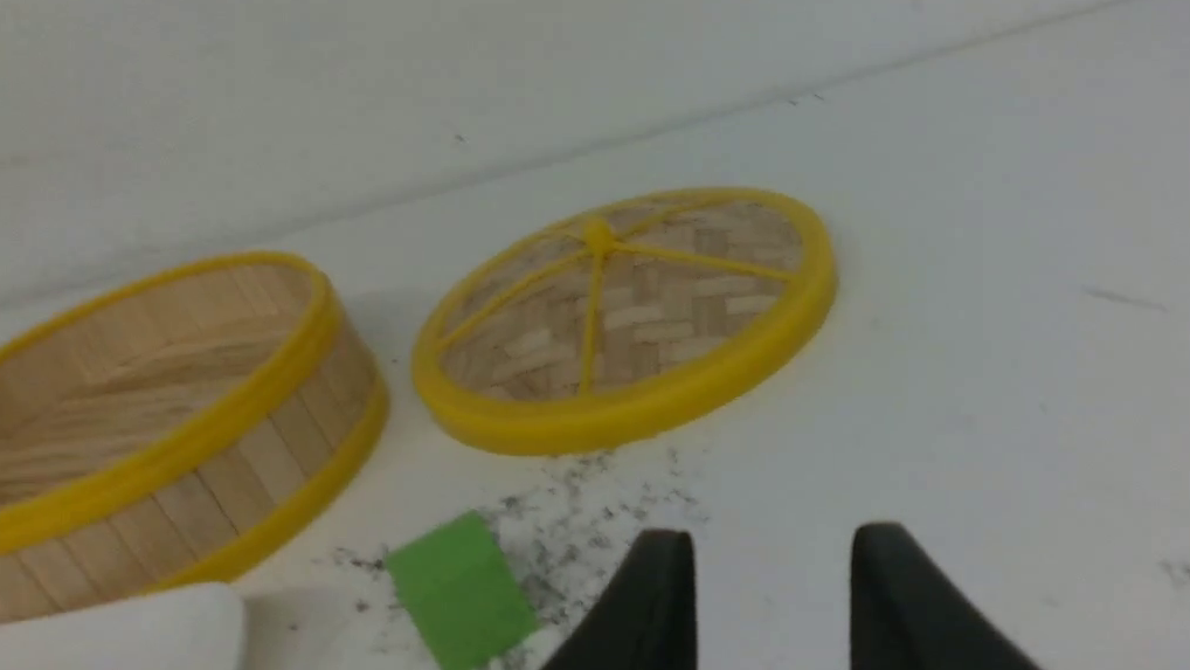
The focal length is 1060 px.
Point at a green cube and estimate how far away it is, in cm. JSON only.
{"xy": [461, 594], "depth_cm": 35.2}
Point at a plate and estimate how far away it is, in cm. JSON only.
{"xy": [123, 667], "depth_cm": 39.8}
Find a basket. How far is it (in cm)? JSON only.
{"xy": [206, 363], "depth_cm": 57.1}
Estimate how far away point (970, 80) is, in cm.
68.7
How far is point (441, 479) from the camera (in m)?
0.467
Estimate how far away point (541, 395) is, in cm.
46.4
